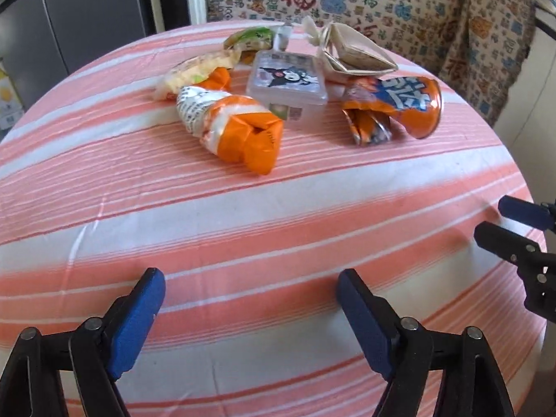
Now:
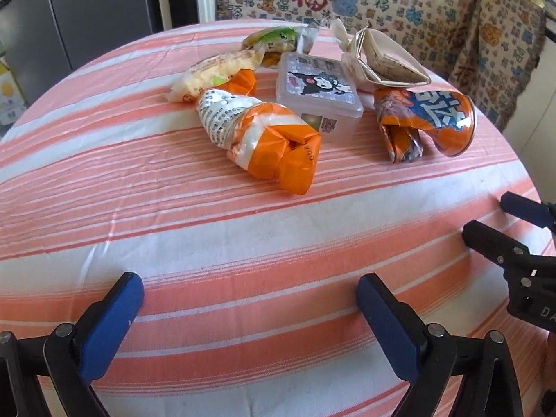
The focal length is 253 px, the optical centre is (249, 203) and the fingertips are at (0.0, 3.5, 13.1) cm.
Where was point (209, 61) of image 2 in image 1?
[189, 61]
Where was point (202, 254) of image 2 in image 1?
[175, 228]
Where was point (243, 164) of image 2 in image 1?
[213, 149]
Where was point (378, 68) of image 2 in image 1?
[347, 59]
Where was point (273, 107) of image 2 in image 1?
[239, 98]
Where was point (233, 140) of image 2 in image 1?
[203, 129]
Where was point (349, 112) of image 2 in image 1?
[313, 100]
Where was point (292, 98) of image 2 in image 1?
[260, 91]
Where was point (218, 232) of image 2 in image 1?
[190, 209]
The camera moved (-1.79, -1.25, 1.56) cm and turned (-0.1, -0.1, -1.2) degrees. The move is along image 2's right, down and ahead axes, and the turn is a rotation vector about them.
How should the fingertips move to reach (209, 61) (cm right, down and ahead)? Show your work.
Match in image 1: (189, 61)
Lens distortion: too large to triangulate
Estimated depth ≈ 19.3 cm
Right of the camera ≈ -3.5 cm
Down from the camera ≈ -12.4 cm
Offset = (right, down, depth) - fingertips = (-3.5, -12.4, 19.3) - (0.0, 3.5, 13.1) = (-3.5, -15.9, 6.2) cm
Between the fingers? no
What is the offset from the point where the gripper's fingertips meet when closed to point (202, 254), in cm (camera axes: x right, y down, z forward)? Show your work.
Match in image 1: (175, 228)
Lens distortion: small
With the camera's turn undone = (175, 228) rotated by (0.1, 0.1, 1.2) degrees = (175, 226)
Disparity in y = 226 - 254 = -28 px
Pixels from centre = 226 - 203 = 23 px
Depth = (focal length · move down - pixels from centre · move ahead) / disparity = (253 · (-1.25) - 23 · 1.56) / (-28) = (-316.25 - 35.88) / (-28) = -352.13 / (-28) = 12.6 cm
Right of the camera = (x - centre x) · depth / focal length = (202 - 249) · 12.6 / 253 = -2.3 cm
Down from the camera = (y - centre y) · depth / focal length = (254 - 203) · 12.6 / 253 = 2.5 cm
Offset = (right, down, depth) - fingertips = (-2.3, 2.5, 12.6) - (0.0, 3.5, 13.1) = (-2.3, -1.0, -0.5) cm
Between the fingers? maybe
